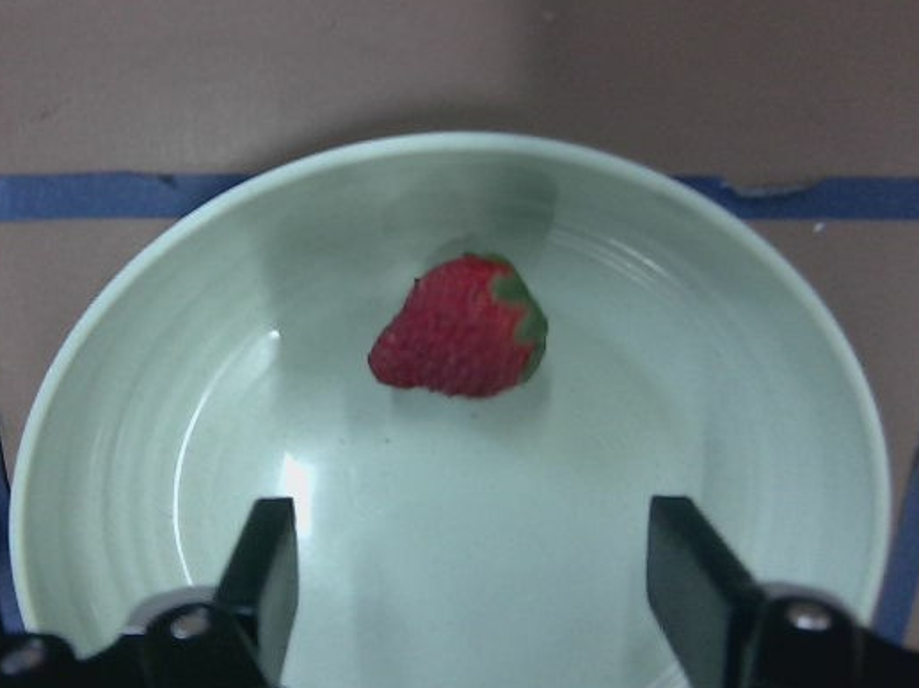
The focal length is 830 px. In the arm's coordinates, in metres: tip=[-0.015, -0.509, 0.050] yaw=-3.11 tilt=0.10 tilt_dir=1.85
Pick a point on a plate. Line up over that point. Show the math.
Plate: at (477, 624)
Going straight down, the gripper lands at: (461, 444)
Error right in the picture ≈ 0.004 m
Error up in the picture ≈ -0.052 m
Picture right, in the arm's axes = (cos(yaw), sin(yaw)) = (cos(-3.11), sin(-3.11)) = (-1.000, -0.032)
Picture up, in the arm's axes = (-sin(yaw), cos(yaw)) = (0.032, -1.000)
Move = error right × picture right + error up × picture up = 0.004 × (-1.000, -0.032) + (-0.052) × (0.032, -1.000) = (-0.006, 0.052) m
Target = tip + move = (-0.015, -0.509) + (-0.006, 0.052) = (-0.021, -0.457) m
Distance to move = √((-0.006)² + 0.052²) = 0.052 m
Lined up before moving (within 0.02 m)? 0.052 ≥ 0.02, so no
